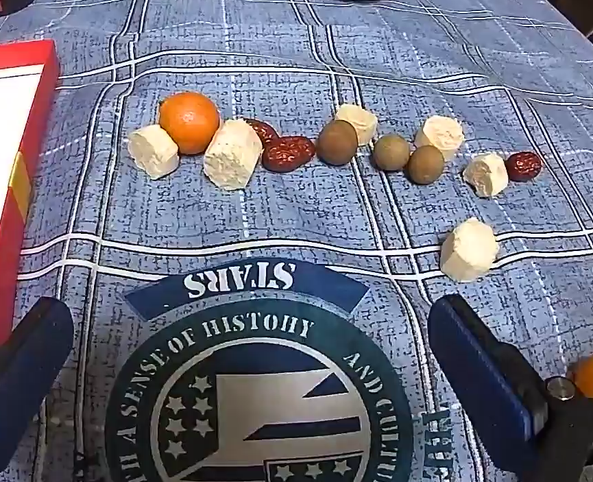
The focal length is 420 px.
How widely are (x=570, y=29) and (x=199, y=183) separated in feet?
1.796

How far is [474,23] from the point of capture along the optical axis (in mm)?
395

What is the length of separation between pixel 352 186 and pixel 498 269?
95 mm

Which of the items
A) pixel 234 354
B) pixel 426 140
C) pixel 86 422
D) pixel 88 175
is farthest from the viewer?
pixel 426 140

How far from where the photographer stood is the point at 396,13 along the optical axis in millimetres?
379

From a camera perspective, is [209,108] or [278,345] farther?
[209,108]

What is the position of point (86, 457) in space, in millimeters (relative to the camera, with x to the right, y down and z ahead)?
(-74, 85, 130)

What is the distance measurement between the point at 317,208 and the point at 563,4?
126.16 inches

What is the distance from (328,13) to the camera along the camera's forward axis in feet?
1.165

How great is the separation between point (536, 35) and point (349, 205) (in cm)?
38.6

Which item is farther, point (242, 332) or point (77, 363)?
point (242, 332)

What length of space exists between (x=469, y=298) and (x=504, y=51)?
302 millimetres

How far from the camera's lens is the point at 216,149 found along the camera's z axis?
0.671 ft

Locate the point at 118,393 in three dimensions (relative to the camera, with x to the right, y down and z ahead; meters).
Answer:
(-0.067, 0.062, 0.149)

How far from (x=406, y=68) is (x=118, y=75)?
22.1cm

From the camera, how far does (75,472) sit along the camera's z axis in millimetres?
126

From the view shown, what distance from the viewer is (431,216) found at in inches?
8.97

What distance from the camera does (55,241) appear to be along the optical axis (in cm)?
18.2

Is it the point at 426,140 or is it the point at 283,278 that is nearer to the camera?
the point at 283,278

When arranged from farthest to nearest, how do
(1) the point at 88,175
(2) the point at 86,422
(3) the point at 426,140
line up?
(3) the point at 426,140
(1) the point at 88,175
(2) the point at 86,422

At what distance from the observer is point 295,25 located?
12.73 inches

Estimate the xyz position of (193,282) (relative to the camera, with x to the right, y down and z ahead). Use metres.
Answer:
(-0.046, 0.019, 0.187)

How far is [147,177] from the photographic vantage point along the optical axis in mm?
217
